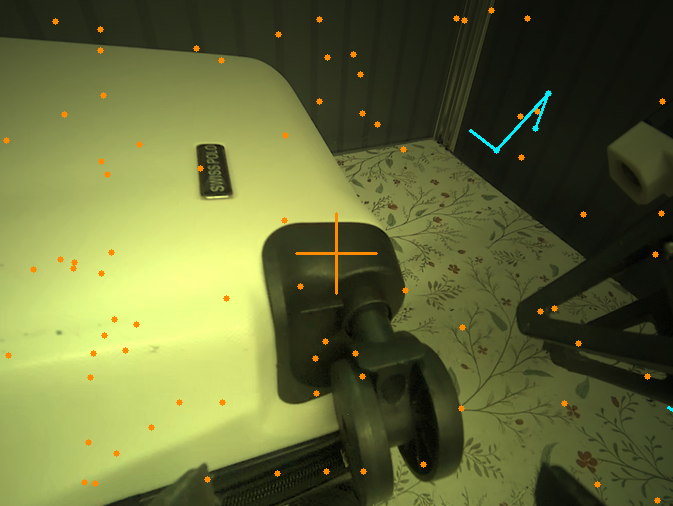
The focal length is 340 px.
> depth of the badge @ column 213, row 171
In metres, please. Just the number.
0.174
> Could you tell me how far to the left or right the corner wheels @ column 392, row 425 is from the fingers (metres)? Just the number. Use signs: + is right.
+0.009
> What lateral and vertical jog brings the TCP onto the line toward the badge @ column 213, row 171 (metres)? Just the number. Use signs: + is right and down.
(-0.079, -0.060)
